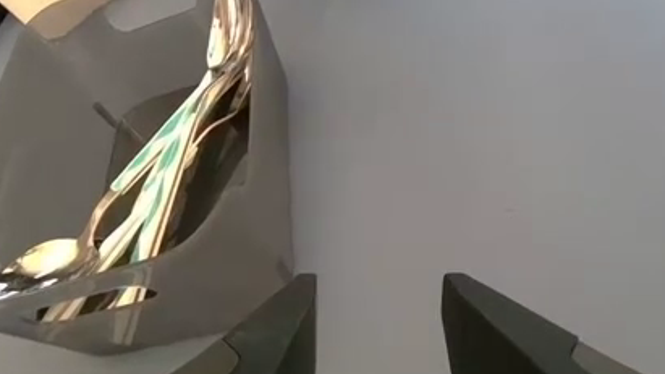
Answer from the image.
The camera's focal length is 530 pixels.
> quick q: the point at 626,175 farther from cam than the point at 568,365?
yep
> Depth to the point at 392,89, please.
about 0.299m
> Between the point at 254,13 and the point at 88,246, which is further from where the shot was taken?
the point at 254,13
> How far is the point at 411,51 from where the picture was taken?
about 0.311m
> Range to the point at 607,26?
about 0.276m
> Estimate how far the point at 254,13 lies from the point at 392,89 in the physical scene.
about 0.086m
